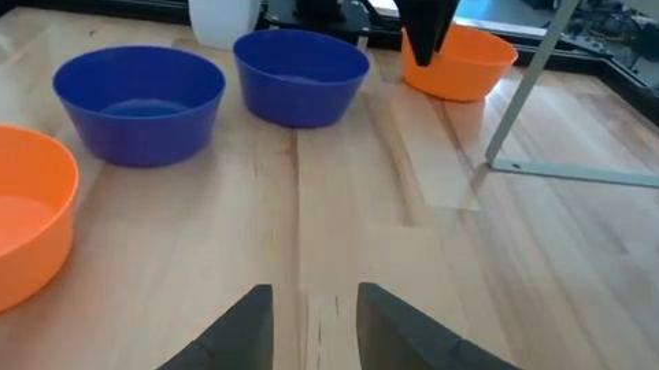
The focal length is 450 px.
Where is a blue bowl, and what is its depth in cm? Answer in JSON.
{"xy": [139, 93], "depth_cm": 37.4}
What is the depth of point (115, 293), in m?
0.232
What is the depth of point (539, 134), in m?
0.419
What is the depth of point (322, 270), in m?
0.261
